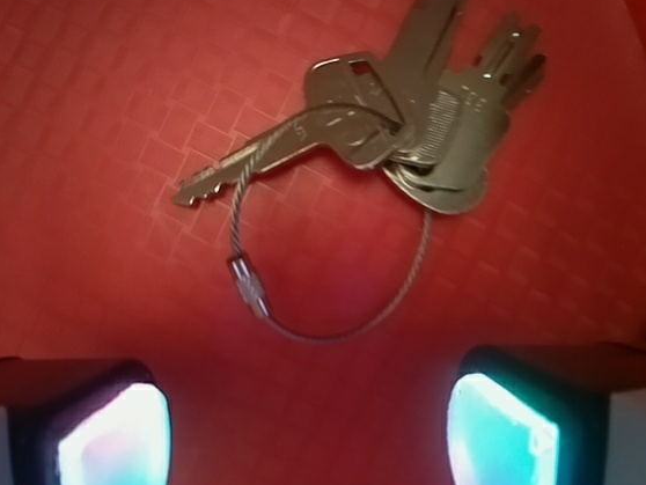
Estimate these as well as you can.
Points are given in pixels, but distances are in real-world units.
The distance from the point at x=279, y=450 to the point at x=397, y=321 is 4.4 cm.
The estimated depth of the point at x=338, y=267 from the camera is 9.3 cm.
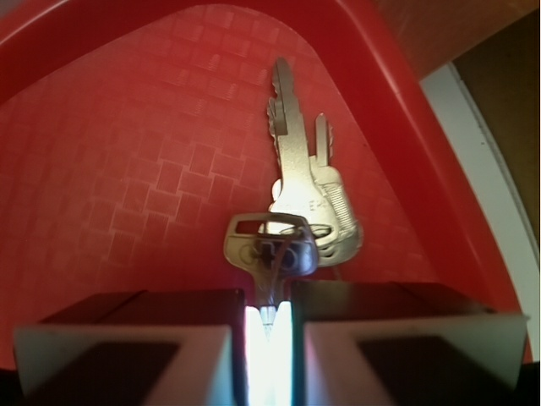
The distance from the point at x=241, y=116 to the point at x=109, y=90 is 4.3 cm.
The estimated depth of the point at x=325, y=252 from the camera is 8.8 cm.
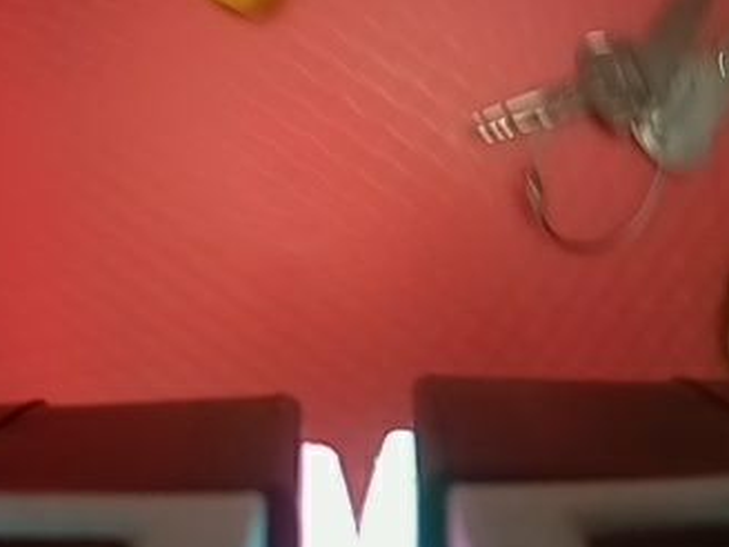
The distance from the point at x=245, y=178 to the point at x=374, y=281 is 5.3 cm.
The estimated depth of the point at x=681, y=310 from the camera is 23.1 cm.
